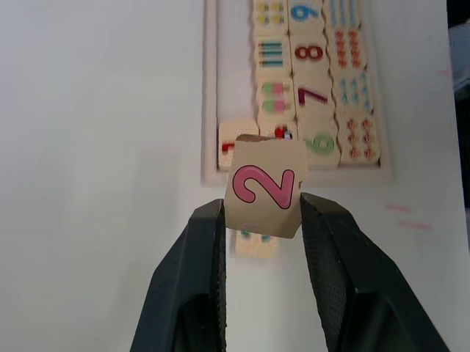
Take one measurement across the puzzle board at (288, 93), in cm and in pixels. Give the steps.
True size ≈ 13.1 cm
Opposite edges: (203, 93), (379, 93)
Apparent size = 379 − 203 = 176 px
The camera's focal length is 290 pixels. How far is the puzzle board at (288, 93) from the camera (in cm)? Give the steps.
Distance from the camera = focal length × true size ÷ apparent size = 290 × 13.1 ÷ 176 = 21.6 cm
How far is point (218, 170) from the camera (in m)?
0.201
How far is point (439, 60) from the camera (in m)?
0.222
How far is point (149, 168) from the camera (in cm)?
20.3
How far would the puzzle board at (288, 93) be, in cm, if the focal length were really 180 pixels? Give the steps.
Distance from the camera = focal length × true size ÷ apparent size = 180 × 13.1 ÷ 176 = 13.4 cm
